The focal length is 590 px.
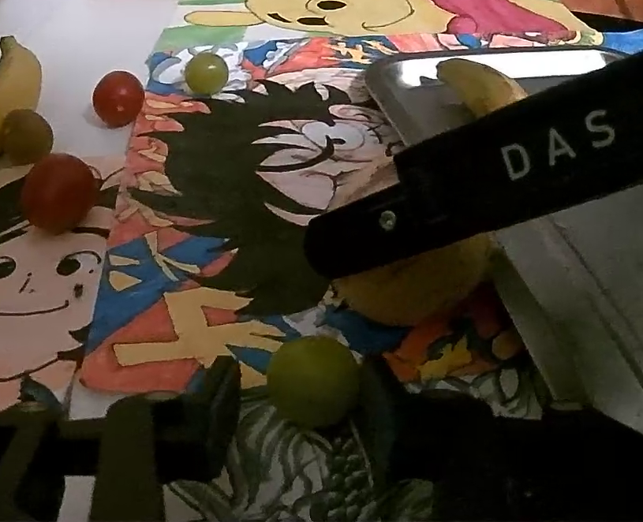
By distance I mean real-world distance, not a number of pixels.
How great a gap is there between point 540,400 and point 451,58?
0.700ft

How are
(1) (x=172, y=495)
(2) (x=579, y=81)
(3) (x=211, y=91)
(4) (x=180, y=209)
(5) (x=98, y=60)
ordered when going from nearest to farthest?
(2) (x=579, y=81), (1) (x=172, y=495), (4) (x=180, y=209), (3) (x=211, y=91), (5) (x=98, y=60)

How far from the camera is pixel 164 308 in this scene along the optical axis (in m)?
0.191

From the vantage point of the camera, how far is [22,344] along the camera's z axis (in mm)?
175

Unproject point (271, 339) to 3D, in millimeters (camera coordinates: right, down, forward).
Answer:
(-16, 25, 183)

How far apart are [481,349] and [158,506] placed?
0.451 ft

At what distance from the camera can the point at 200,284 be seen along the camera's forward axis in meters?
0.202

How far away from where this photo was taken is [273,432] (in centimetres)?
15.7

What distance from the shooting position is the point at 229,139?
275 mm

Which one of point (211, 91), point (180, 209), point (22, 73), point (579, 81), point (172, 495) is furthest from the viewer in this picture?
point (211, 91)

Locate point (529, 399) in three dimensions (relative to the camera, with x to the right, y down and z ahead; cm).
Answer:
(6.5, 4.3, 17.1)

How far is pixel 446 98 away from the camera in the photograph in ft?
1.046

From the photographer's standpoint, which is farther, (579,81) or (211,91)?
(211,91)

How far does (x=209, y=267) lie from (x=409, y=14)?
0.322 meters

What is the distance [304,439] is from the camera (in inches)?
6.15

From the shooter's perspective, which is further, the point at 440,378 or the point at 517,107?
the point at 440,378

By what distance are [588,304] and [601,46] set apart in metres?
0.255

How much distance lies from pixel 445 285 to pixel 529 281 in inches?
2.37

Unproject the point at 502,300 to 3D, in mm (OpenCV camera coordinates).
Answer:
(60, 13, 188)

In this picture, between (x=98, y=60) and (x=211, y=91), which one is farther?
(x=98, y=60)

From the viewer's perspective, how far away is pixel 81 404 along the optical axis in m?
0.159

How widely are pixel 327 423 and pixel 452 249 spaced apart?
0.195 feet

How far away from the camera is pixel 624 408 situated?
0.169m
